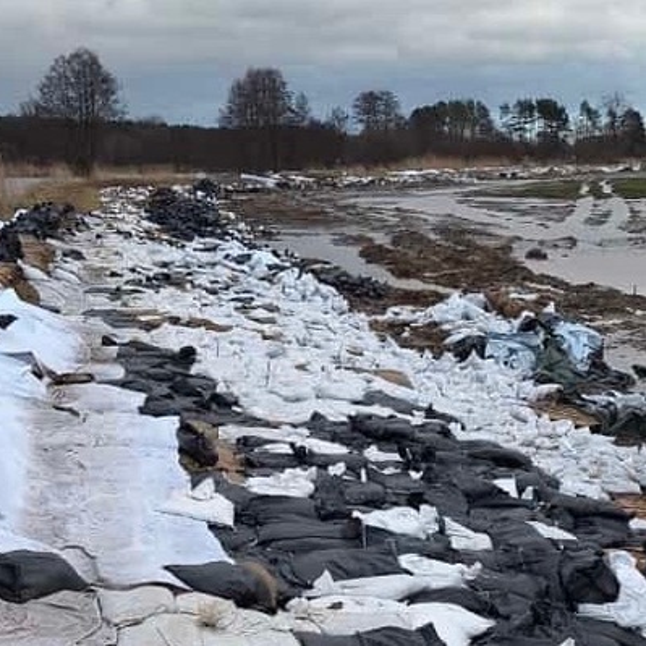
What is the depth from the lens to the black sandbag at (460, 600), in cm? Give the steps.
Opposite edges: (408, 598), (498, 613)
Physical size across the line of sight ~ 34.3 cm
Size in pixels = sqrt((498 - 408)**2 + (613 - 598)**2) = 91 px
Focal length ~ 1080 px
Distance from the camera = focal length * physical size / size in pixels = 1080 * 34.3 / 91 = 407.1 cm
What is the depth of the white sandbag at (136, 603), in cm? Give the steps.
Opposite edges: (100, 609), (175, 602)
Physical size across the line of sight ~ 25.7 cm
Size in pixels = sqrt((175 - 100)**2 + (609 - 602)**2) = 75 px
Distance from the camera = focal length * physical size / size in pixels = 1080 * 25.7 / 75 = 370.1 cm
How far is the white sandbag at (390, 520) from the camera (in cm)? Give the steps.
Opposite edges: (353, 517), (438, 512)
Physical size across the line of sight ~ 38.6 cm
Size in pixels = sqrt((438 - 353)**2 + (517 - 512)**2) = 85 px
Distance from the camera = focal length * physical size / size in pixels = 1080 * 38.6 / 85 = 490.4 cm
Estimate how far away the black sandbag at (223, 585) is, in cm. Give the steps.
Opposite edges: (165, 568), (278, 587)
Physical size across the line of sight ~ 41.0 cm
Size in pixels = sqrt((278 - 165)**2 + (587 - 568)**2) = 115 px
Distance from the camera = focal length * physical size / size in pixels = 1080 * 41.0 / 115 = 385.0 cm
